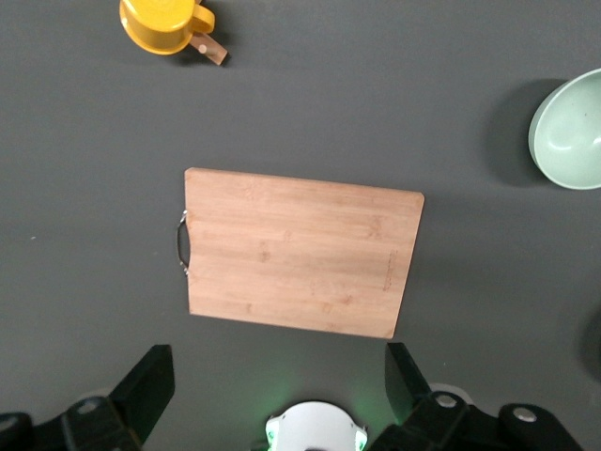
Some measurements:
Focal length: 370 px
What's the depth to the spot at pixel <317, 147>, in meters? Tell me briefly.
Along the camera's viewing axis, the spot at pixel <317, 147> is 0.491 meters out.

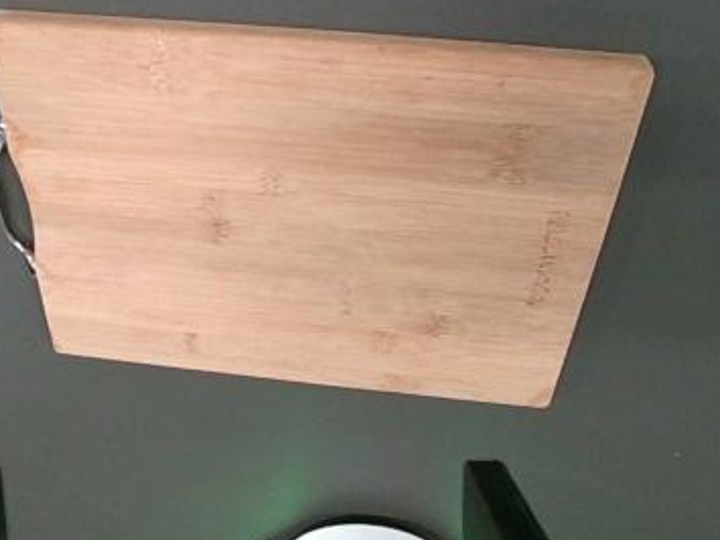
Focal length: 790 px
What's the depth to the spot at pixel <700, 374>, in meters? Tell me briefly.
Along the camera's viewing axis, the spot at pixel <700, 374> is 0.514 meters out.

